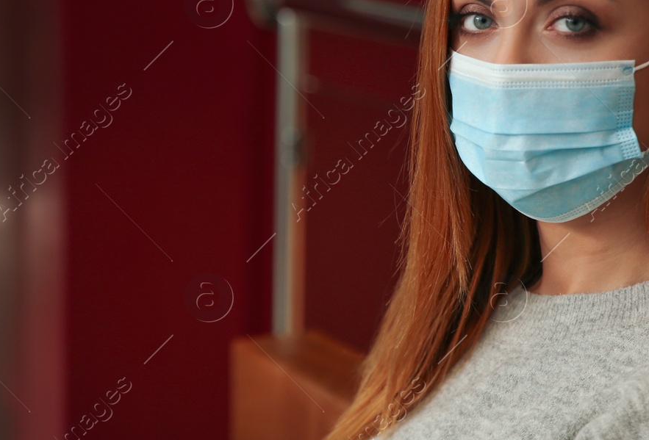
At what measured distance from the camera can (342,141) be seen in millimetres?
2390

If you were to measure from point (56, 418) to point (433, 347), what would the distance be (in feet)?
5.12

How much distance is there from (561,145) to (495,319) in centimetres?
19

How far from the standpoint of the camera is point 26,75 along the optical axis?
2.71 metres

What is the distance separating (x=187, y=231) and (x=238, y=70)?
1.12 ft

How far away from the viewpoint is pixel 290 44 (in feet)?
8.35

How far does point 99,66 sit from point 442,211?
54.4 inches

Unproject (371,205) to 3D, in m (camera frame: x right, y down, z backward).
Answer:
(0.08, -0.03, -2.28)

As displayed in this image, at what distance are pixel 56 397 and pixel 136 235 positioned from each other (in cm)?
37

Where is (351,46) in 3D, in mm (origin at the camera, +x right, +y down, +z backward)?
(52, -330, -2440)

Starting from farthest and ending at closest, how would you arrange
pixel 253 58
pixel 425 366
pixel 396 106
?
pixel 253 58
pixel 396 106
pixel 425 366

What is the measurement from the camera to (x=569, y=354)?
1088 millimetres

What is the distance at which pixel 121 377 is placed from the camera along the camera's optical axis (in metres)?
2.62

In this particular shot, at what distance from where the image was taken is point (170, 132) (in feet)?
8.43

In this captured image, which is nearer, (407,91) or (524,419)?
(524,419)

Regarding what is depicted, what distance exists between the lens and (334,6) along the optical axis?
222 centimetres

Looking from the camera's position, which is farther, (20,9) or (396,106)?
(20,9)

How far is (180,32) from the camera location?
2532 mm

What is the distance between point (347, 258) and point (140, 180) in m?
0.47

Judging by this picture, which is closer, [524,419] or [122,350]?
[524,419]

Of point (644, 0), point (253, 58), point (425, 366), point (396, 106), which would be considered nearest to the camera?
point (644, 0)

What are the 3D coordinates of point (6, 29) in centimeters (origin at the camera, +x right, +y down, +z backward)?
(-69, -42, -281)

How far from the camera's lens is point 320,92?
249 centimetres
